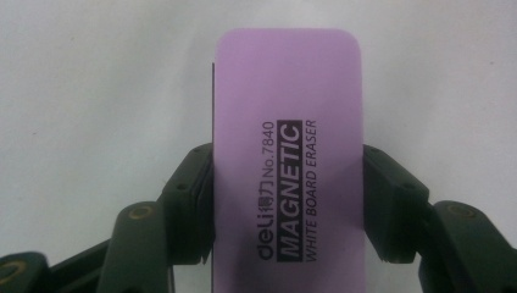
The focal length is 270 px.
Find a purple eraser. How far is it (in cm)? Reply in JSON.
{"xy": [289, 243], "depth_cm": 8.1}
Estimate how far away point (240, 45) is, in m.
0.081
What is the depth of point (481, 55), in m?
0.127
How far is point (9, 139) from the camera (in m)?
0.112
